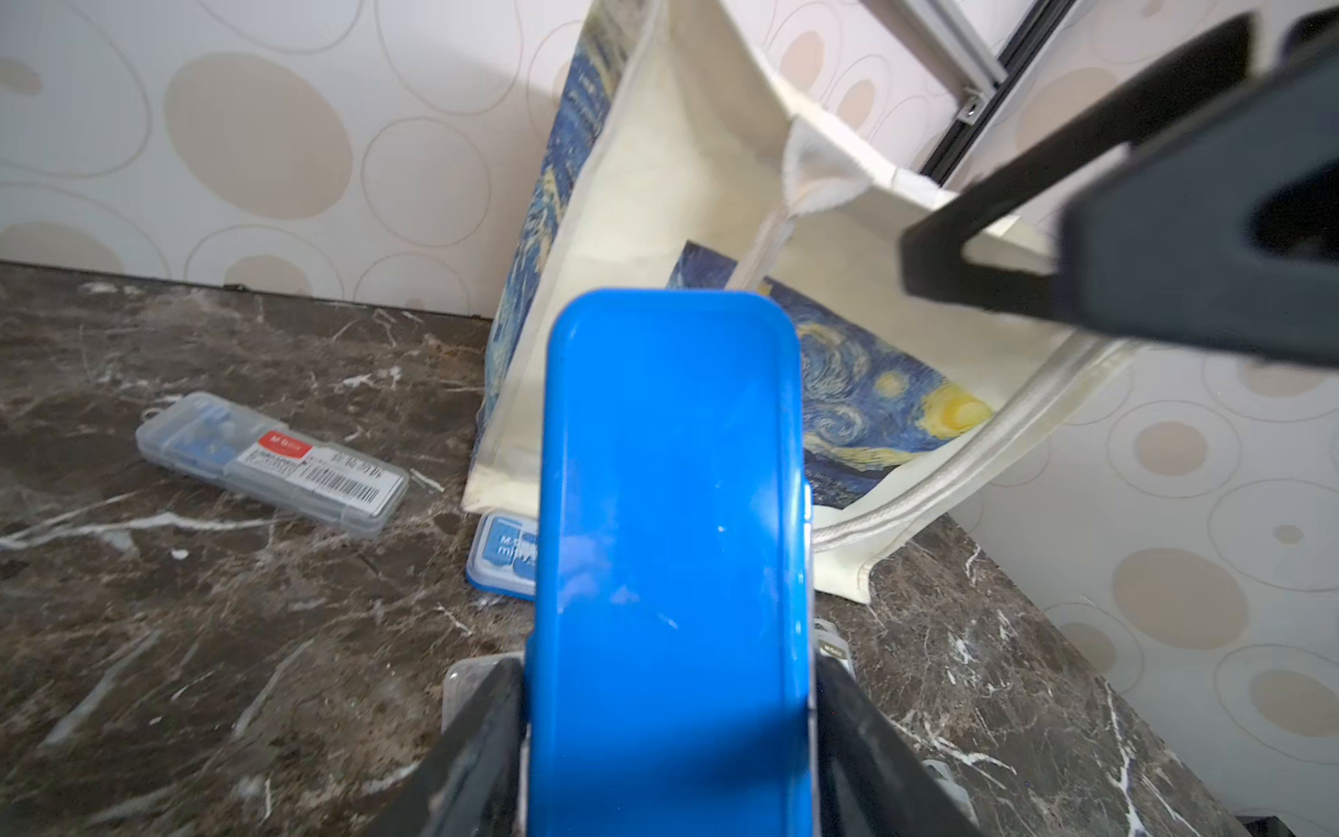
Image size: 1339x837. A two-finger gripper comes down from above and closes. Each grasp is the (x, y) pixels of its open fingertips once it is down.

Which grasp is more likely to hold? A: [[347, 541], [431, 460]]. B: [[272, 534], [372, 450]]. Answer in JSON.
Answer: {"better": "B", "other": "off_balance"}

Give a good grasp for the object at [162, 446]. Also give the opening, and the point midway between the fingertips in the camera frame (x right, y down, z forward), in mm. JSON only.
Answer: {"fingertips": [[222, 529], [330, 430]], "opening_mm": 82, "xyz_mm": [-221, 30, 271]}

